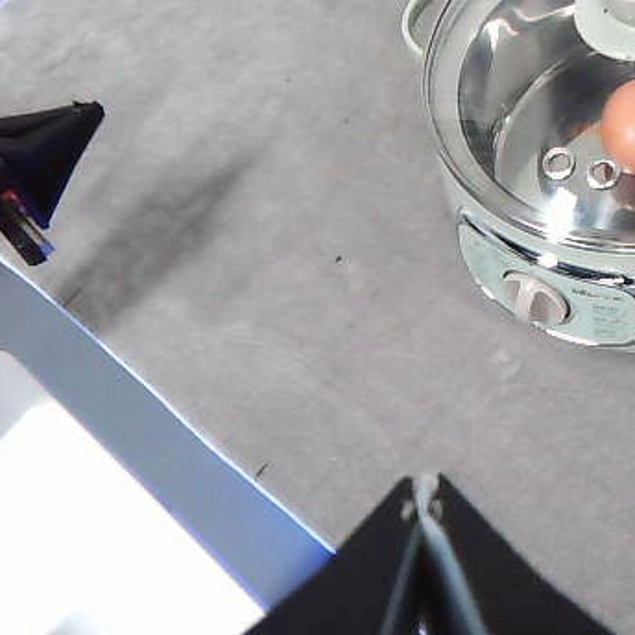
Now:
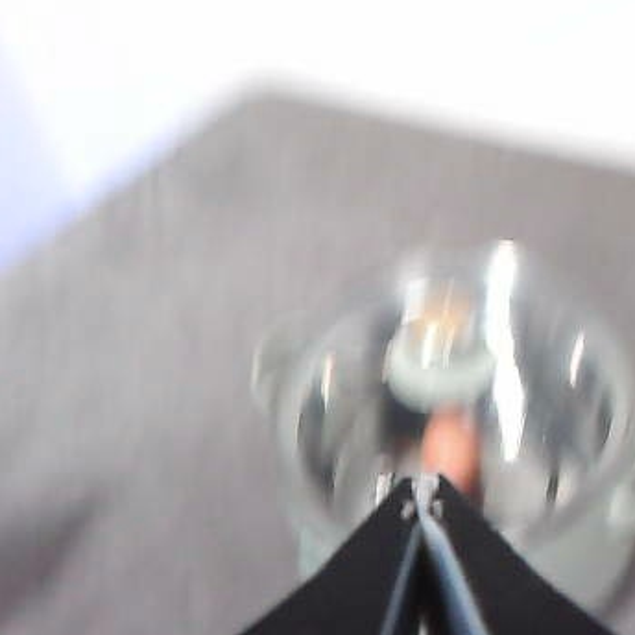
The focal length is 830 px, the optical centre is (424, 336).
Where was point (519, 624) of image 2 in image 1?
on the gripper
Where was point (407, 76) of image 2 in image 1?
out of view
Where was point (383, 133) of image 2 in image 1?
out of view
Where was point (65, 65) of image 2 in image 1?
out of view
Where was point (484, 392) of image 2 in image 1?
out of view
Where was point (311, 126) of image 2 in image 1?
out of view
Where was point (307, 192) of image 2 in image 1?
out of view
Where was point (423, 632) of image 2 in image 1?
on the gripper
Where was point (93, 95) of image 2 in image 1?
out of view
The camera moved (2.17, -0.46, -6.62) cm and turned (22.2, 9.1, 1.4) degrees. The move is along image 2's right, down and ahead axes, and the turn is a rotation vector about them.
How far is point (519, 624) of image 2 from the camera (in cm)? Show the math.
Same point in image 1: it moves with the camera, so can't triangulate
Depth by eye: about 8.5 cm
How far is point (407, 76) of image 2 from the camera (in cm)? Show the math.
Same point in image 1: out of view, so can't triangulate
Depth by eye: about 103.0 cm
